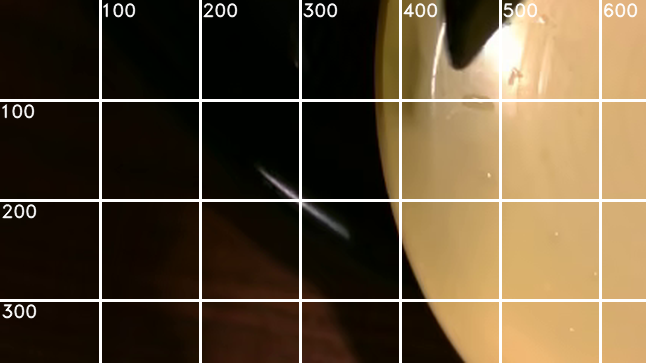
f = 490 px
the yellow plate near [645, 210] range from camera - 11.9 cm
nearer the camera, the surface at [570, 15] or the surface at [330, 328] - the surface at [570, 15]
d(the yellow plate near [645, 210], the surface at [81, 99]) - 14.4 cm
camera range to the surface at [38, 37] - 12.6 cm
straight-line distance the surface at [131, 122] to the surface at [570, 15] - 10.9 cm
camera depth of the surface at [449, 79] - 10.9 cm
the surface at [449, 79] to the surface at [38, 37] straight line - 9.5 cm
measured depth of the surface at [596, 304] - 11.8 cm
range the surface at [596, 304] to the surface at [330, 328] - 7.1 cm
